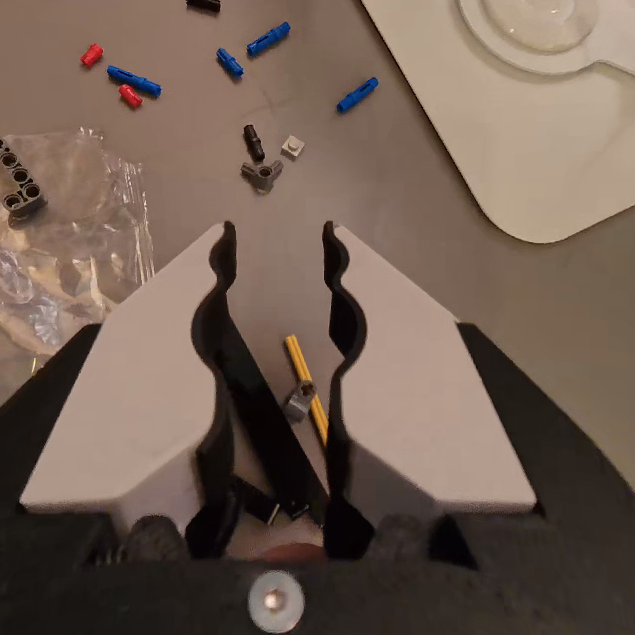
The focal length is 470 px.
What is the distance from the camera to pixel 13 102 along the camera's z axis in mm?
187

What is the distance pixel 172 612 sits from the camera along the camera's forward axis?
0.050 m

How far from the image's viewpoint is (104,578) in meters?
0.052

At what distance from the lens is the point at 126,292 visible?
185mm

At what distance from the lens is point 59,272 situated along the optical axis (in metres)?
0.180

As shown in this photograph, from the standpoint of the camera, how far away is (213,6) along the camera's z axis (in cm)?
20.8

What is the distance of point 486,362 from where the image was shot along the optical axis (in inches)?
3.50

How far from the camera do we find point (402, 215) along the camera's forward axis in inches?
8.44

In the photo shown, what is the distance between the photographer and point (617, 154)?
237mm

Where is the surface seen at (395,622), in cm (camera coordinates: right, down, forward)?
(0.7, 3.0, 5.2)
